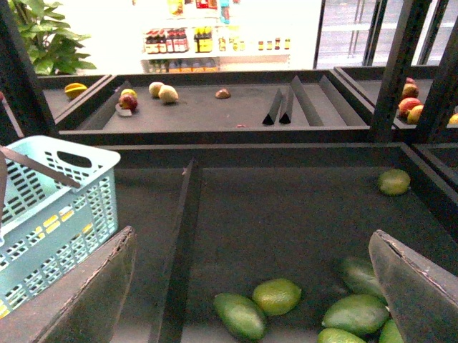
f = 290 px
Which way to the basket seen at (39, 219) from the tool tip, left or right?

left

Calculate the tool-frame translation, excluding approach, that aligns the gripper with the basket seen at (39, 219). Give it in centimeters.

left by 27.5 centimeters; down by 18.3 centimeters

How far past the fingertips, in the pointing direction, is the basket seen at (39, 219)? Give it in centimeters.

about 23.4 centimeters

